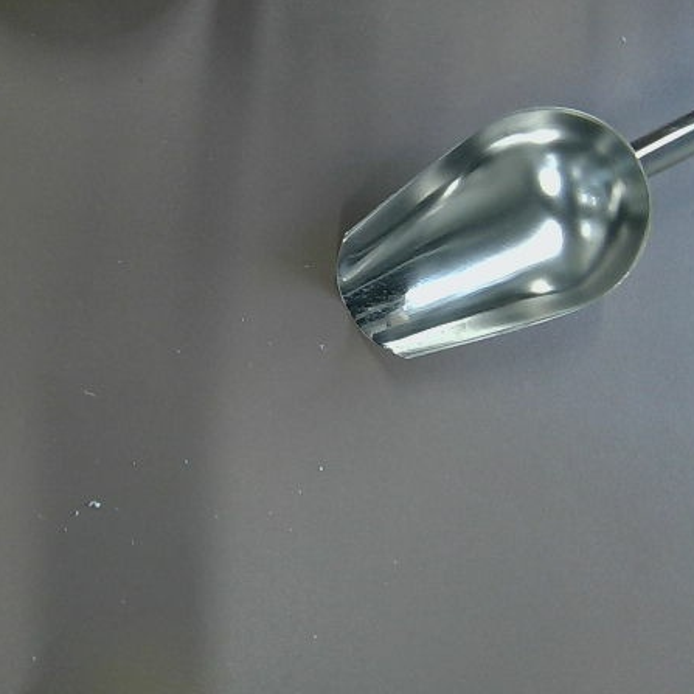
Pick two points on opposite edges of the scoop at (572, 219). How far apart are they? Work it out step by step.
True span ~ 9.6 cm
Opposite edges: (503, 116), (615, 284)
Apparent span = sqrt((615 - 503)**2 + (284 - 116)**2) = 202 px
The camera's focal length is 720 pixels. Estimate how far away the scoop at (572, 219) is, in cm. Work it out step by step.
Distance = focal length * true span / apparent span = 720 * 9.6 / 202 = 34.2 cm
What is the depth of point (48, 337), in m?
0.377
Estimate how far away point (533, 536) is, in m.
0.370
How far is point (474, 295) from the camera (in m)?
0.354
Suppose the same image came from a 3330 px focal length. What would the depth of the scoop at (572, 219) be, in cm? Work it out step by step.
Distance = focal length * true span / apparent span = 3330 * 9.6 / 202 = 158.3 cm
